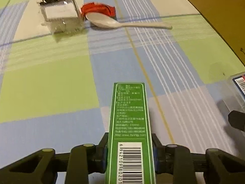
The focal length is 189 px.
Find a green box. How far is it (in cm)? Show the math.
Pixel: (131, 132)
Edges: (108, 136), (151, 135)
Size in pixels = √((151 − 108)² + (136 − 135)²) = 43 px
Physical size ≈ 2.8 cm
Depth = focal length × physical size / size in pixels = 189 × 2.8 / 43 = 12.3 cm
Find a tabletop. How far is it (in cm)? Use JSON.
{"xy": [44, 87], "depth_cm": 24.5}
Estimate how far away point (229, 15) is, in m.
0.280
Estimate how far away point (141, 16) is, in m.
0.347
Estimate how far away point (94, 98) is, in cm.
23.8
